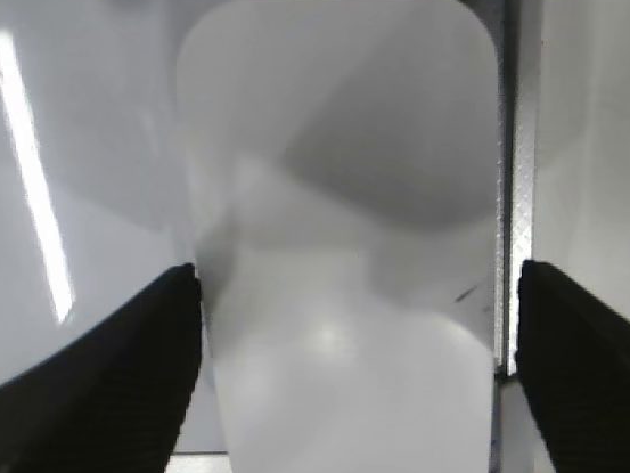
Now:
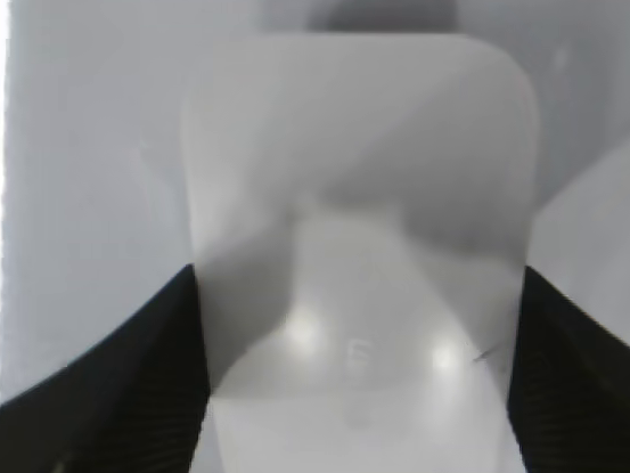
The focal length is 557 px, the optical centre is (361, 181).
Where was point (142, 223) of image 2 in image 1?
out of view
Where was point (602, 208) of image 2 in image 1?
out of view
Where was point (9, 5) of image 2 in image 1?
out of view
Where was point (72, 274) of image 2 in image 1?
out of view
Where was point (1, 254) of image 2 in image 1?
out of view
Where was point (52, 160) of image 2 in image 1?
out of view
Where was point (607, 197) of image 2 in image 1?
out of view
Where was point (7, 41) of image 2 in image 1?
out of view
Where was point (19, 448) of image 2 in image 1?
on the gripper
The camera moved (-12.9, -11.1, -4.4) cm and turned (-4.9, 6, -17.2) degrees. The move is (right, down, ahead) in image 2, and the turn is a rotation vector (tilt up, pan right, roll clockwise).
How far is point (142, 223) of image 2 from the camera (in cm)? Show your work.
Match in image 1: out of view, so can't triangulate
Estimated depth ≈ 15.9 cm
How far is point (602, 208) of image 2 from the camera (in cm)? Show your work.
Match in image 1: out of view, so can't triangulate
Estimated depth ≈ 15.2 cm
